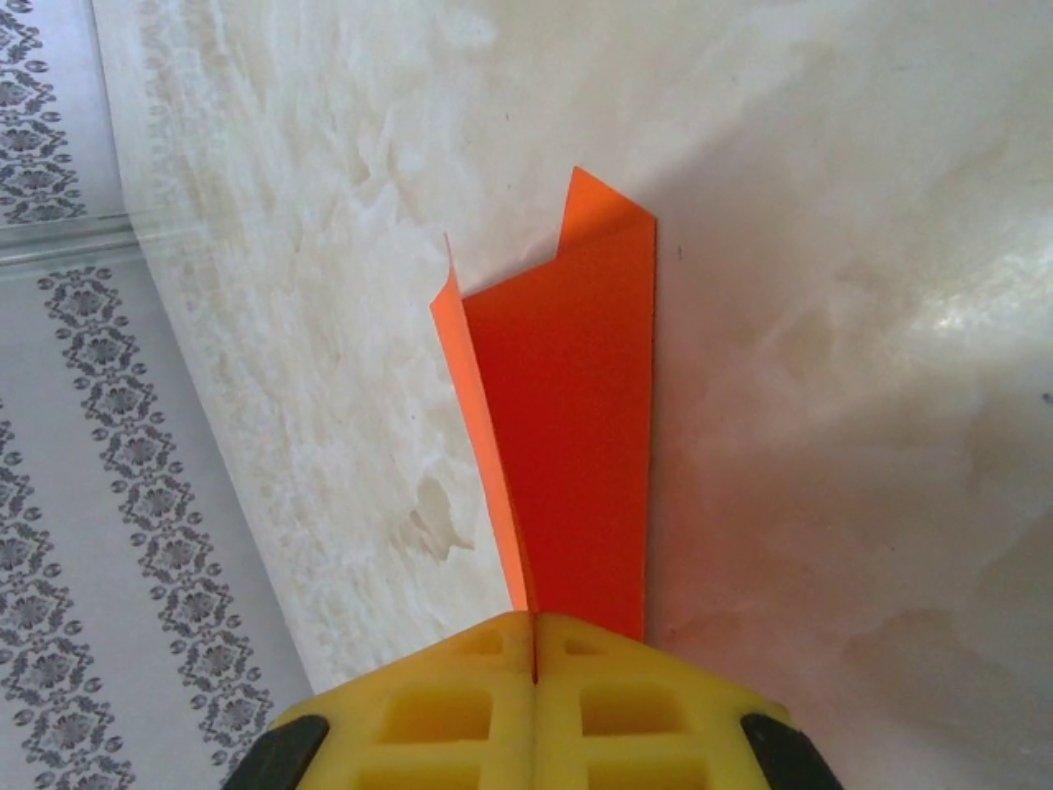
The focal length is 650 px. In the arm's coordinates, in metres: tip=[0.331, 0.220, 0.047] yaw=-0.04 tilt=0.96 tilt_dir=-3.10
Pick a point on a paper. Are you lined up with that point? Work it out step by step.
Paper: at (568, 428)
Where the gripper would land, going straight down: (703, 545)
Offset right in the image ≈ -0.028 m
Offset up in the image ≈ 0.012 m
Image right, in the arm's axes = (cos(yaw), sin(yaw)) = (cos(-0.04), sin(-0.04)) = (0.999, -0.040)
Image up, in the arm's axes = (-sin(yaw), cos(yaw)) = (0.040, 0.999)
Move = offset right · image right + offset up · image up = -0.028 · (0.999, -0.040) + 0.012 · (0.040, 0.999) = (-0.027, 0.013) m
Goal = tip + move = (0.331, 0.220) + (-0.027, 0.013) = (0.304, 0.233) m
Length of the move = √((-0.027)² + 0.013²) = 0.030 m
Lined up (within 0.02 m)? 0.030 ≥ 0.02, so no
